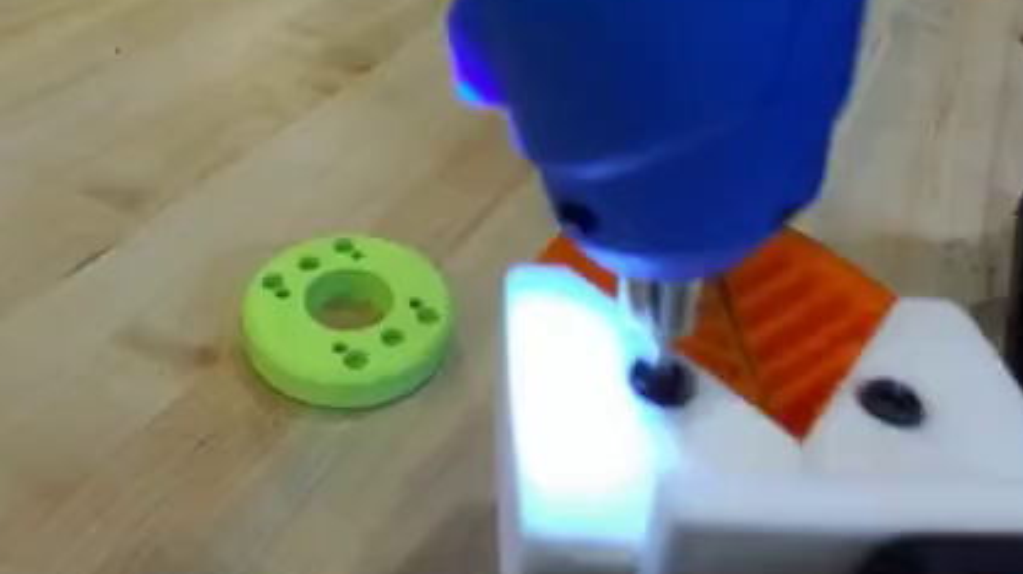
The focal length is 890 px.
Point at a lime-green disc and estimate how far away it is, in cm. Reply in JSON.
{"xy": [347, 298], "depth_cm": 40.5}
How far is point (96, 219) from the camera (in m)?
0.443
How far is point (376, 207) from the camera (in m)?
0.468
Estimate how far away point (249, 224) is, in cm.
44.9
